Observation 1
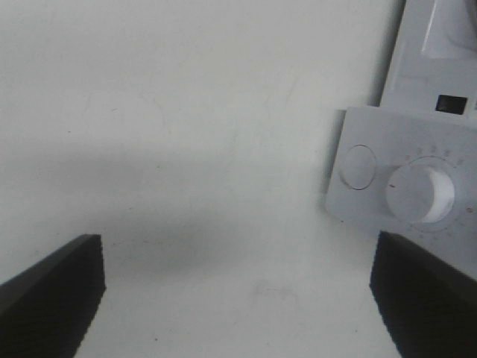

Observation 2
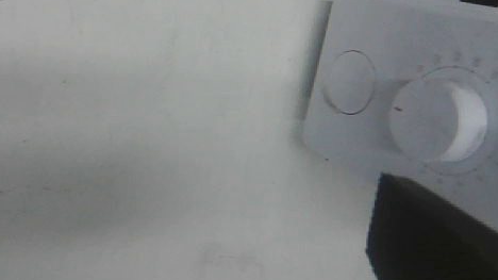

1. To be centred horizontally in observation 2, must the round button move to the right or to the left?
left
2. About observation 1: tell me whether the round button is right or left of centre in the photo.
right
